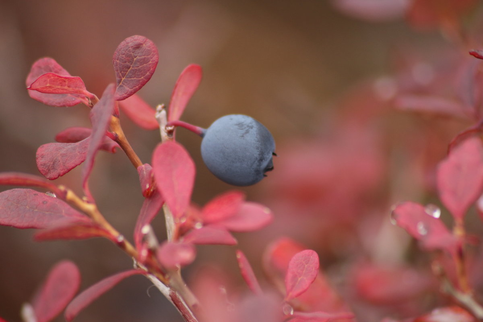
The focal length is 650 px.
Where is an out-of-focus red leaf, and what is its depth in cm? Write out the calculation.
Position in the image: (97, 131)
Endpoints: (86, 194), (110, 84)
Apparent span = √((110 − 86)² + (194 − 84)²) = 113 px
Real span ≈ 1.2 cm
Depth = focal length × real span ÷ apparent span = 650 × 1.2 ÷ 113 = 6.9 cm
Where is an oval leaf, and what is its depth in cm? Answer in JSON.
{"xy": [174, 176], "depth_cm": 7.4}
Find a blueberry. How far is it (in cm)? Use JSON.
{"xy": [238, 150], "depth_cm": 8.3}
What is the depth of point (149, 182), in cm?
7.7
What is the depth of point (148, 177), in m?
0.077
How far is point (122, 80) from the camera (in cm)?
7.9
